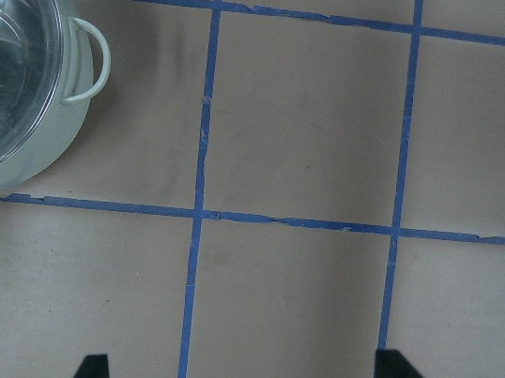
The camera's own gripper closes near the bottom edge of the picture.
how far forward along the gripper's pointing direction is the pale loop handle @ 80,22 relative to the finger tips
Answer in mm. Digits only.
224
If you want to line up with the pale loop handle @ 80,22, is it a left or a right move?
left
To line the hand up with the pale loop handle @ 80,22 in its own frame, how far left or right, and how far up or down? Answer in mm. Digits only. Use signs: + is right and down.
-120, -188
